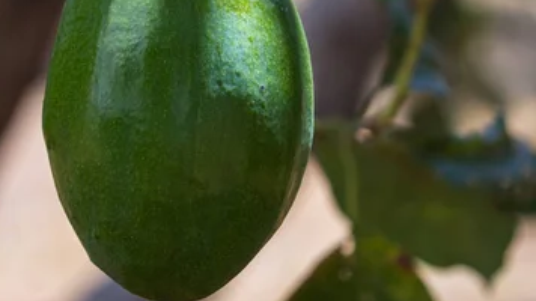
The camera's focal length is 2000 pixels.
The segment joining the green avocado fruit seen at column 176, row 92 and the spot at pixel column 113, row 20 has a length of 2.6 cm.
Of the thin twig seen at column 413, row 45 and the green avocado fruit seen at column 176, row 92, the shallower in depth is the green avocado fruit.
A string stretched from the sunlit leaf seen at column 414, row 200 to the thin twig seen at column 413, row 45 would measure 5.6 cm.
